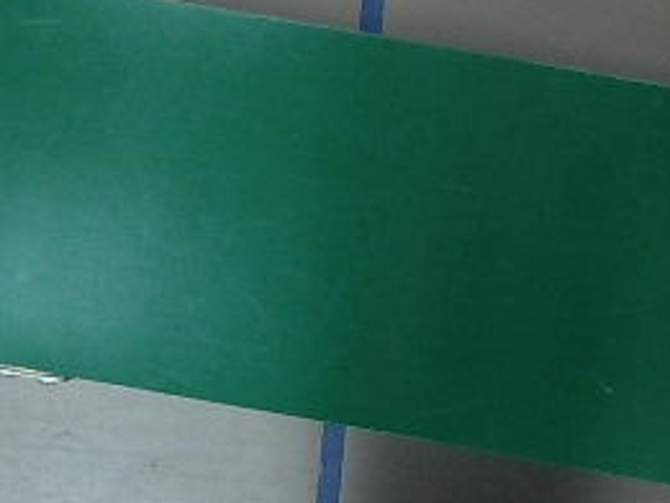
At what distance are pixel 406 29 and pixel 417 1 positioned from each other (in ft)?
0.04

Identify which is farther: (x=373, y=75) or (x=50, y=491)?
(x=50, y=491)

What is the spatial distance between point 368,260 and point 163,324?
0.271 ft

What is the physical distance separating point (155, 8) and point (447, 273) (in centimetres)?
15.1

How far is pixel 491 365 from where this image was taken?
456 millimetres

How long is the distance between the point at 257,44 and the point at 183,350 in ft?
0.40

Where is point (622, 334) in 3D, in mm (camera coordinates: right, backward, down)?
(109, -460, 32)

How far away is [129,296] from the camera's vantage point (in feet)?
1.48

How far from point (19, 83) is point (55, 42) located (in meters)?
0.02

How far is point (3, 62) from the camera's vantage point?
0.45 meters

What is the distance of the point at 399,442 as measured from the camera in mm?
528

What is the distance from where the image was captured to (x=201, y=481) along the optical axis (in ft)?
1.72

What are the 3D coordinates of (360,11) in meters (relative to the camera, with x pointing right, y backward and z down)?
(0.011, -0.530, -0.106)

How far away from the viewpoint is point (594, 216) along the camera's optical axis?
462 mm

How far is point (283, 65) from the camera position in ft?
1.50

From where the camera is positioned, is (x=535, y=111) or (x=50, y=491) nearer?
(x=535, y=111)

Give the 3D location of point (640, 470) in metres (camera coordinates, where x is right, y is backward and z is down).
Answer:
(0.116, -0.458, 0.084)

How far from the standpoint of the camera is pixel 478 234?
45.9 cm

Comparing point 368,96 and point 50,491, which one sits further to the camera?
point 50,491

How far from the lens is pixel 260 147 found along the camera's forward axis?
45.7cm

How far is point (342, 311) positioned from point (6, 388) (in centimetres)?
16.9
